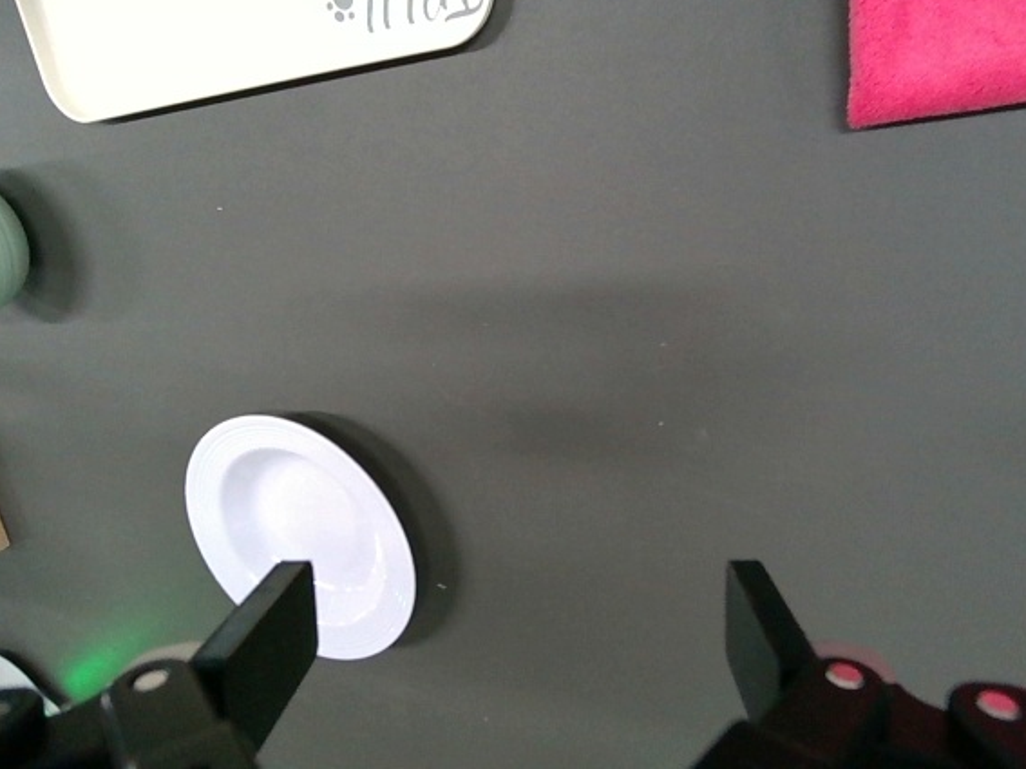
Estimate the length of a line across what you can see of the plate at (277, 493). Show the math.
Real size ≈ 21.4 cm
Opposite edges: (190, 462), (413, 604)
Size in the image = √((413 − 190)² + (604 − 462)²) = 264 px
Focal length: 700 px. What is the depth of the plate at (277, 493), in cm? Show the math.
Distance from the camera = focal length × real size ÷ size in the image = 700 × 21.4 ÷ 264 = 56.7 cm
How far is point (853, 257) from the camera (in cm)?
37.1
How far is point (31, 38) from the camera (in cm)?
51.3
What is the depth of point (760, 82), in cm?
36.0
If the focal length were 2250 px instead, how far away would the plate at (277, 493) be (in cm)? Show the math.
Distance from the camera = focal length × real size ÷ size in the image = 2250 × 21.4 ÷ 264 = 182.4 cm
